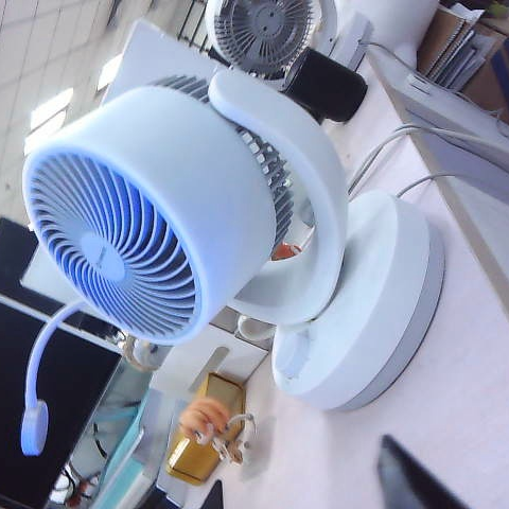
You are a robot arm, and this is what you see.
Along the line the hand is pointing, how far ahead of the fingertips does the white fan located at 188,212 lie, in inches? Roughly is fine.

Looking down the gripper's axis, the fingertips are behind the white fan located at 188,212 by 9 in.

